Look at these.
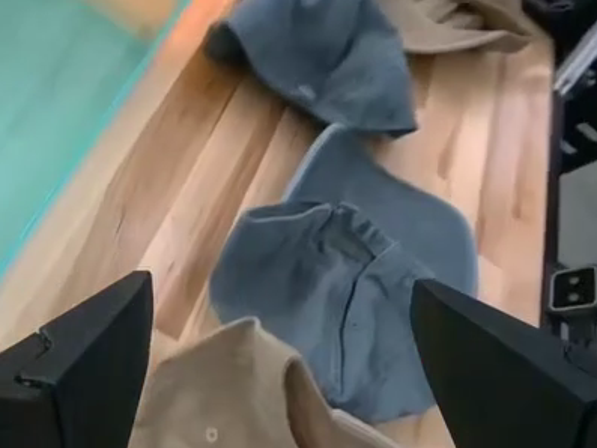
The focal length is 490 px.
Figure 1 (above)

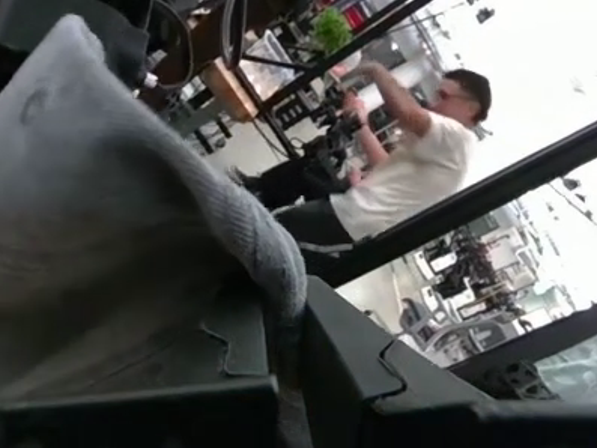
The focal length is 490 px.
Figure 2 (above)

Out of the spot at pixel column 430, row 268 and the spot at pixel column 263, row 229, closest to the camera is the spot at pixel column 263, row 229.
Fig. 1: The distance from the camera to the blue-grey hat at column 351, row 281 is 37.4 cm.
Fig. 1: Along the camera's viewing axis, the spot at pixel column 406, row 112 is 41.6 cm out.
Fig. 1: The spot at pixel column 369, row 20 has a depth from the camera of 41.8 cm.
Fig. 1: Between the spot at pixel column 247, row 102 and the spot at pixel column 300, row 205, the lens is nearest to the spot at pixel column 300, row 205.
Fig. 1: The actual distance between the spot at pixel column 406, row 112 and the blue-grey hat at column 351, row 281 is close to 15.3 cm.
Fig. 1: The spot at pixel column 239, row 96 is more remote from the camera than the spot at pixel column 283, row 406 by 13.9 cm.
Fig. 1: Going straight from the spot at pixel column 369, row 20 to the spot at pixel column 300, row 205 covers 18.9 cm.
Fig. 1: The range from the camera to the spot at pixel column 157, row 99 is 35.7 cm.
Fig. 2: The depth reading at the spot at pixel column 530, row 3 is 399.9 cm.
